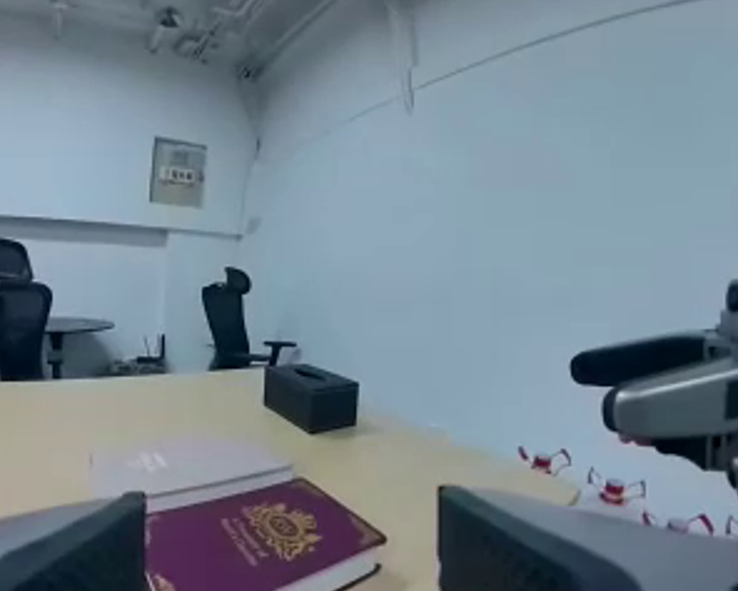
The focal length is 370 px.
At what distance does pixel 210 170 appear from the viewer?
297.2cm

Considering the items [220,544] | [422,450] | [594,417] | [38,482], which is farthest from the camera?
[594,417]

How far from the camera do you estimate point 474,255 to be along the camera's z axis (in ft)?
5.555

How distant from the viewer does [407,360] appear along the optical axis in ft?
6.375

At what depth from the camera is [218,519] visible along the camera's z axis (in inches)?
12.75

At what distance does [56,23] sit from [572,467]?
12.997ft

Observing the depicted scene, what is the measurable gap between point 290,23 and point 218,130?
43.72 inches

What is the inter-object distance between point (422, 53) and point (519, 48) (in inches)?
22.61

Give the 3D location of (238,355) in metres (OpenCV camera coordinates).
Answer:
(-0.791, 0.368, 2.168)

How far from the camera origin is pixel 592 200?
1339 mm

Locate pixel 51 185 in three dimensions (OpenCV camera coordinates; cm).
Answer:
(-228.8, -85.2, 209.4)

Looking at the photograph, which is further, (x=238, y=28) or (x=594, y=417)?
(x=238, y=28)

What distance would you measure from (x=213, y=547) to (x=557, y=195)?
1.580m

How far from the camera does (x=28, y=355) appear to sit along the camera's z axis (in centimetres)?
116.8

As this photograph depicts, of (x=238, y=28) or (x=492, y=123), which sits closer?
(x=492, y=123)

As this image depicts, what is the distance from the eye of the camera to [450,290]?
1.783 m

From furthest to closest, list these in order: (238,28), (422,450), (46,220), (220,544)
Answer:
(238,28)
(46,220)
(422,450)
(220,544)

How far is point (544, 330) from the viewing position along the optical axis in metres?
1.461

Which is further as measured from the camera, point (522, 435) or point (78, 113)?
point (78, 113)

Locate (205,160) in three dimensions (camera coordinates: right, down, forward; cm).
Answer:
(-137.4, -119.0, 293.9)

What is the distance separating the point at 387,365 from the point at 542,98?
4.822ft

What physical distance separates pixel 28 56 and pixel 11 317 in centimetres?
234.5

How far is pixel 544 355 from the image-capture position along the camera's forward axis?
4.767ft
